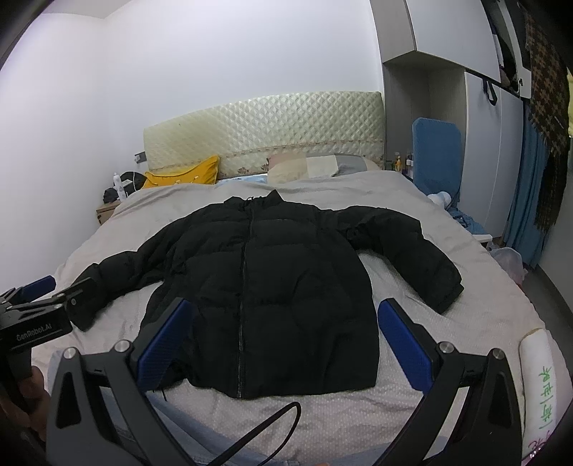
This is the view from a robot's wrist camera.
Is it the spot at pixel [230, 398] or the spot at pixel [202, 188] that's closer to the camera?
The spot at pixel [230, 398] is closer to the camera.
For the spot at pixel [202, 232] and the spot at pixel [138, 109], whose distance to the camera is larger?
It would be the spot at pixel [138, 109].
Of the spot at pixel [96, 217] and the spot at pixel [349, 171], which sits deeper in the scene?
The more distant is the spot at pixel [96, 217].
